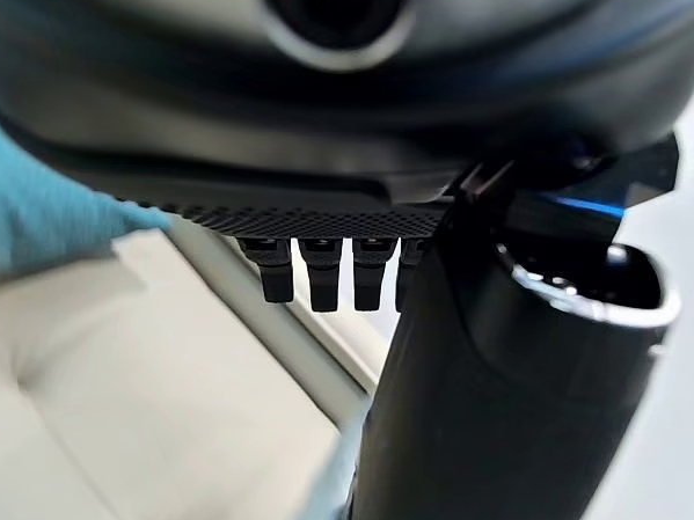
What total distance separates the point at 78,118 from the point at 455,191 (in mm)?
64

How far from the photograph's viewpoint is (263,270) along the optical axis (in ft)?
0.487

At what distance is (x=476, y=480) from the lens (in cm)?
6.2

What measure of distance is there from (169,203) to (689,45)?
0.290 ft

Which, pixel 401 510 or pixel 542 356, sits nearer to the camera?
pixel 542 356

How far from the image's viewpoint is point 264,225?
0.088 meters

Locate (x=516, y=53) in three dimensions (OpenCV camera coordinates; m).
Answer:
(0.022, -0.026, 0.046)

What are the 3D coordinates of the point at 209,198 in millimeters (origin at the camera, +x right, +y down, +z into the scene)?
(-27, -12, 71)

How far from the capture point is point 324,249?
12.9 centimetres

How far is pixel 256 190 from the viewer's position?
2.68 inches

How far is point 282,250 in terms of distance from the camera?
0.133 m

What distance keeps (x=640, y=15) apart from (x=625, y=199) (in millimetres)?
26

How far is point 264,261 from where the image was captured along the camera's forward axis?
13.9cm

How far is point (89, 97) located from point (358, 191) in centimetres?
4.4

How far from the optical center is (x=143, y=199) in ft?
0.237

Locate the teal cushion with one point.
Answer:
[30, 204]
